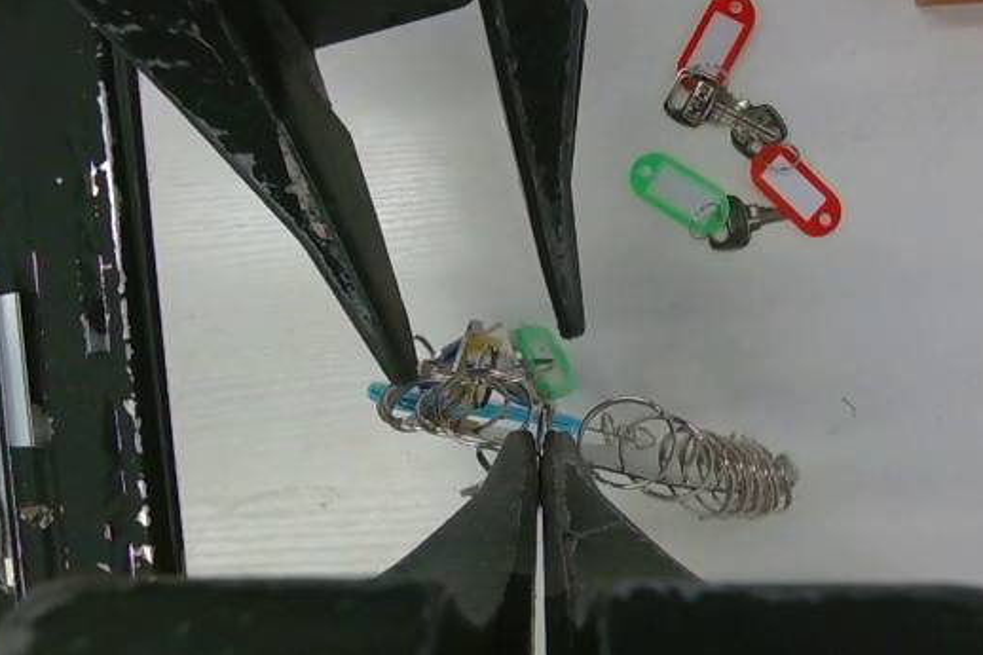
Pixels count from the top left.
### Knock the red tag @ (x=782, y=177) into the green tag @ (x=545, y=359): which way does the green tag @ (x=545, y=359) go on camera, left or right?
left

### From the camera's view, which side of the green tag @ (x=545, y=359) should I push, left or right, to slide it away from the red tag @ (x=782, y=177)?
right

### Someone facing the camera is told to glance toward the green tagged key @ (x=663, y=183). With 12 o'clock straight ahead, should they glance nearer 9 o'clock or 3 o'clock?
9 o'clock

